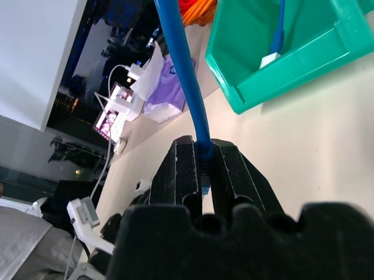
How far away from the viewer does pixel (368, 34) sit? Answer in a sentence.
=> Pixel (368, 34) is at a depth of 13.1 centimeters.
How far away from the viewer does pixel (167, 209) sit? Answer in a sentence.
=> Pixel (167, 209) is at a depth of 6.0 centimeters.
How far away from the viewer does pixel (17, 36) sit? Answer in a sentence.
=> Pixel (17, 36) is at a depth of 83.8 centimeters.
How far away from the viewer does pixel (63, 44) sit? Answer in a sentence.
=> Pixel (63, 44) is at a depth of 86.3 centimeters.
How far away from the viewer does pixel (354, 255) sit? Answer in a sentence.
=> Pixel (354, 255) is at a depth of 4.7 centimeters.
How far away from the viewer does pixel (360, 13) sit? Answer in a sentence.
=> Pixel (360, 13) is at a depth of 13.0 centimeters.
